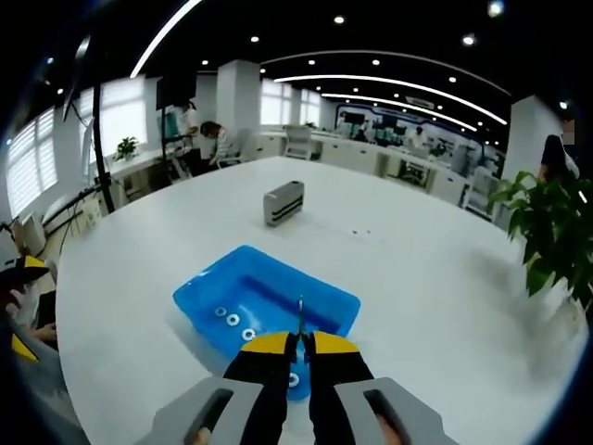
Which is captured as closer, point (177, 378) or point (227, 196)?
point (177, 378)

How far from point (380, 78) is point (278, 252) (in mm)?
4993

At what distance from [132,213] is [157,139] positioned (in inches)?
159.76

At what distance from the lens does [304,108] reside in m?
5.307

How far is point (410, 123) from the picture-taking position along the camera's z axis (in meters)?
4.040

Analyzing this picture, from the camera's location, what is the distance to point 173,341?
0.572 feet

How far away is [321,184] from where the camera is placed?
26.26 inches

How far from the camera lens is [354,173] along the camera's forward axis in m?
0.856

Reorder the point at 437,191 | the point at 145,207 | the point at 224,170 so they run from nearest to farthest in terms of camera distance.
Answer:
1. the point at 145,207
2. the point at 224,170
3. the point at 437,191

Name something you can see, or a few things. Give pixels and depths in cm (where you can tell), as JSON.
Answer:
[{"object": "tweezers", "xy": [300, 320]}, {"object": "smooth matt white table", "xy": [416, 270], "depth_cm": 31.0}, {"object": "blue container", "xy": [279, 295], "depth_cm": 24.7}]

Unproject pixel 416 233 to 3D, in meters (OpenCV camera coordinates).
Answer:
(0.292, -0.012, 0.424)

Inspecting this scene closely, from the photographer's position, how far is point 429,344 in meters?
0.185

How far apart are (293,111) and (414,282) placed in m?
6.456

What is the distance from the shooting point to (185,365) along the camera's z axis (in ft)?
0.505

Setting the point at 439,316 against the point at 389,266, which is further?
the point at 389,266

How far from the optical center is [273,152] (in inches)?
118.85

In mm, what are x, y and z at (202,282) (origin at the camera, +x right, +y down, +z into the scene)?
(-114, 52, 208)

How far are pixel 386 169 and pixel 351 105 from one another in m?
3.755
